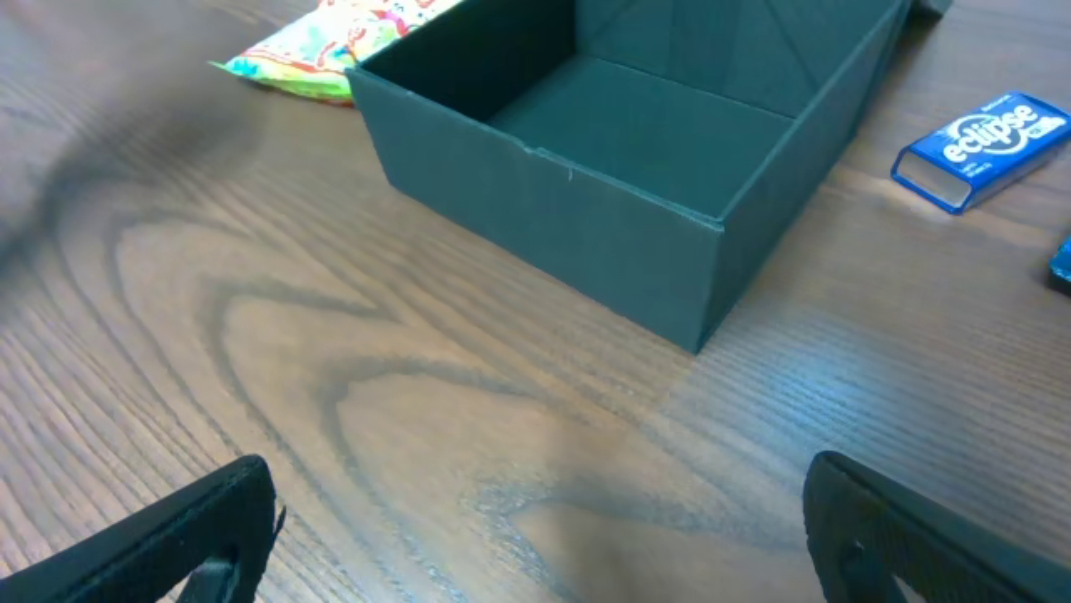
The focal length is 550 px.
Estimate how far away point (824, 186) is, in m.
0.29
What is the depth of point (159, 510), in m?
0.07
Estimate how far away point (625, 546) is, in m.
0.19
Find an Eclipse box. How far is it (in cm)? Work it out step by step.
Position in the image: (983, 144)
Edge pixels: (964, 115), (1004, 187)
Size in the image = √((1004 - 964)² + (187 - 115)²) = 82 px
Actual size ≈ 4.2 cm
Depth = focal length · actual size / size in the image = 550 · 4.2 / 82 = 28.2 cm
